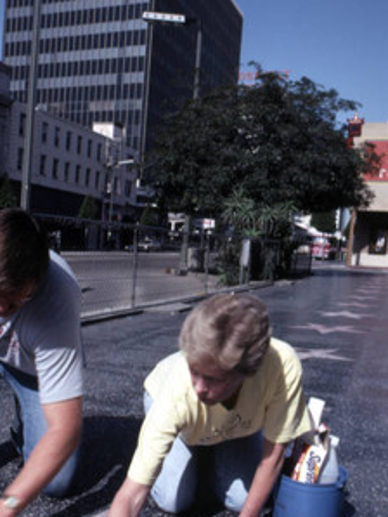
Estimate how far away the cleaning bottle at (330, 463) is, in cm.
257.2
